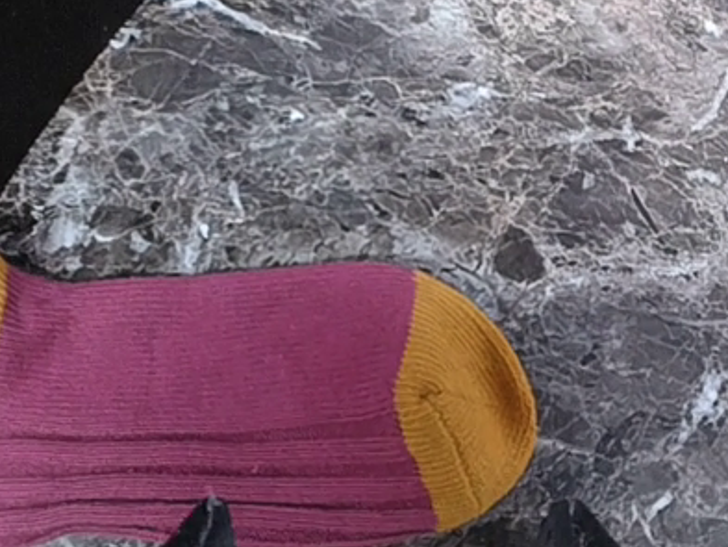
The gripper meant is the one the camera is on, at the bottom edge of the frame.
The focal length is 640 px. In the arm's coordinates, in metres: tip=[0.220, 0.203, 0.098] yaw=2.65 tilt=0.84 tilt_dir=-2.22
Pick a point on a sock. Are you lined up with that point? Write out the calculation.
Sock: at (6, 410)
Going straight down, the gripper lands at: (339, 497)
Offset right in the image ≈ -0.091 m
Offset up in the image ≈ 0.018 m
Image right, in the arm's axes = (cos(yaw), sin(yaw)) = (cos(2.65), sin(2.65)) = (-0.882, 0.472)
Image up, in the arm's axes = (-sin(yaw), cos(yaw)) = (-0.472, -0.882)
Move = offset right * image right + offset up * image up = -0.091 * (-0.882, 0.472) + 0.018 * (-0.472, -0.882) = (0.072, -0.059) m
New position = tip + move = (0.220, 0.203) + (0.072, -0.059) = (0.292, 0.144) m
Length of the move = sqrt(0.072^2 + (-0.059)^2) = 0.093 m
Lined up (within 0.02 m)? 0.093 >= 0.02, so no
